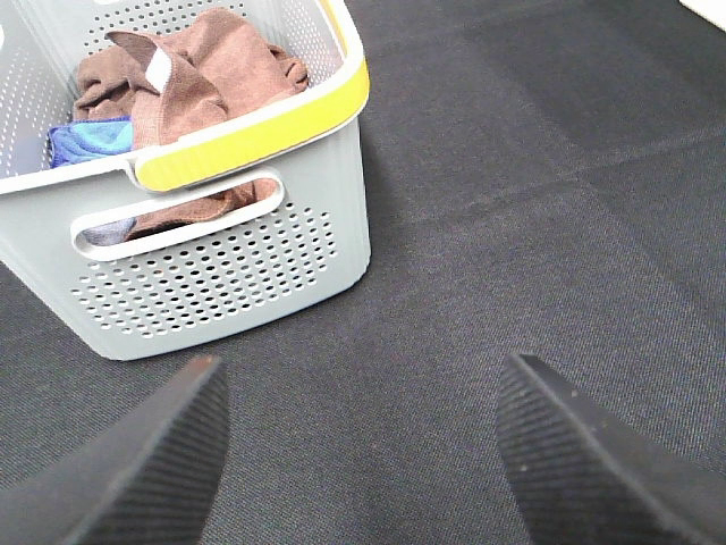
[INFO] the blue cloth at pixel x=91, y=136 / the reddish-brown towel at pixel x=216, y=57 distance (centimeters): 15.1
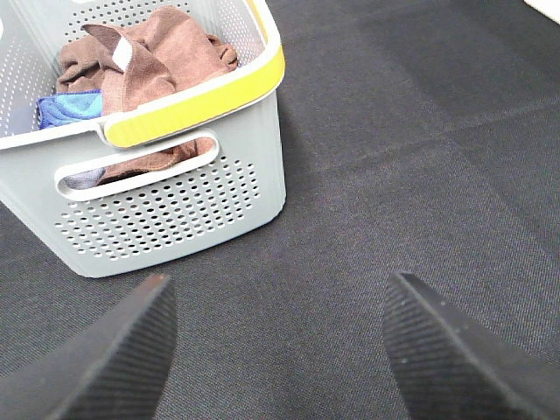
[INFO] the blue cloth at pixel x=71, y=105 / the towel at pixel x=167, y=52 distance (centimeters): 14.1
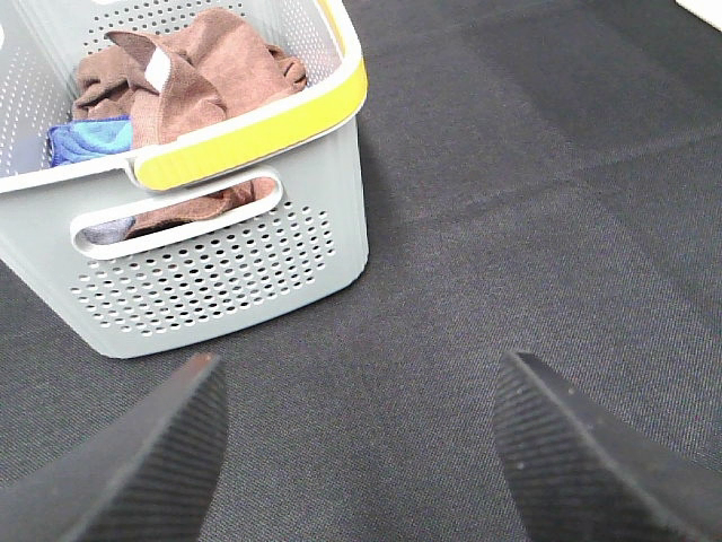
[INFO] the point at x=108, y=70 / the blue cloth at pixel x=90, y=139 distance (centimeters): 11.5
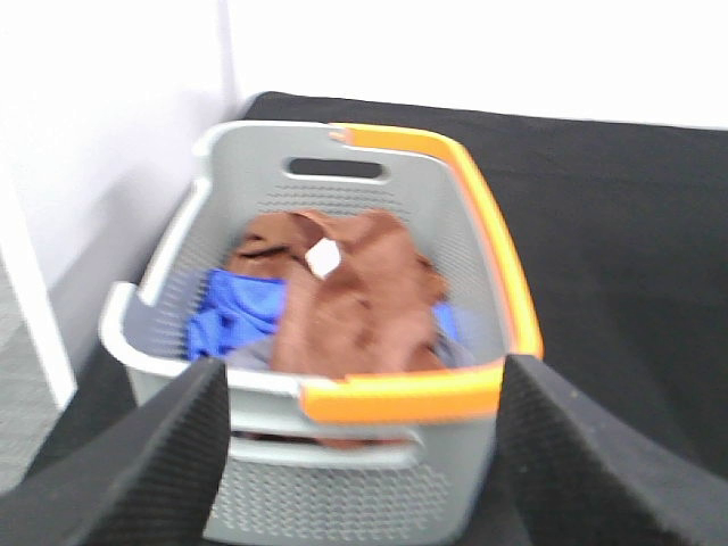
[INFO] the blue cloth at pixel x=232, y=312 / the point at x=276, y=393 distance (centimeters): 22.3
